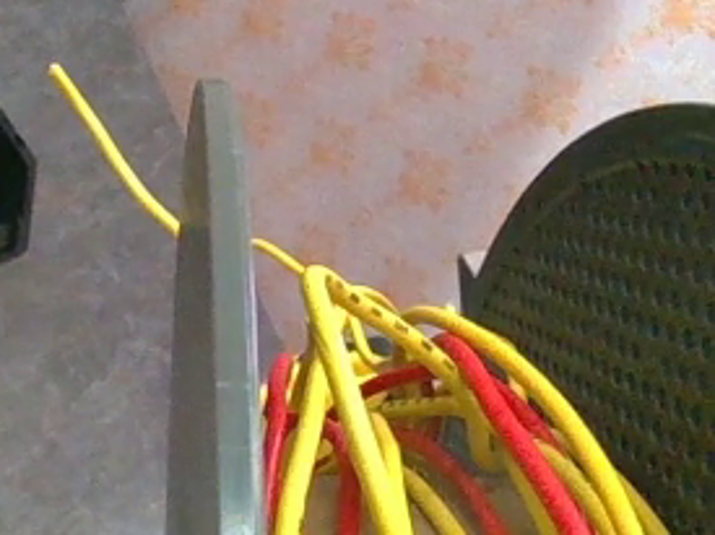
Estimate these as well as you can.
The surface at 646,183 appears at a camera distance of fifteen centimetres.
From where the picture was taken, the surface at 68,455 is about sixty-four centimetres away.
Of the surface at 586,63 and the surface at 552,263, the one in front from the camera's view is the surface at 552,263.
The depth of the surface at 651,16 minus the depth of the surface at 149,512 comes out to thirteen centimetres.
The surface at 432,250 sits eighty-nine centimetres from the camera.
